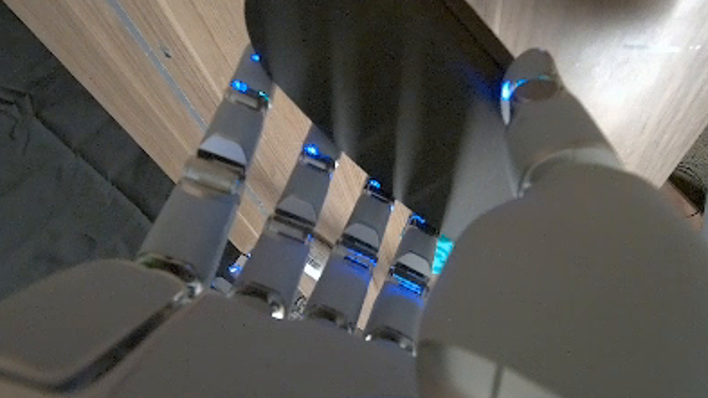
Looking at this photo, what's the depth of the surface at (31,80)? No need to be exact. 67 cm.
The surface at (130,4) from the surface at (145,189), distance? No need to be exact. 57 cm.
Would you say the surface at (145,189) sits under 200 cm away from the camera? Yep.
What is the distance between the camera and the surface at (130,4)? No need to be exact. 39 cm.
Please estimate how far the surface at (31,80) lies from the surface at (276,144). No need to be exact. 47 cm.
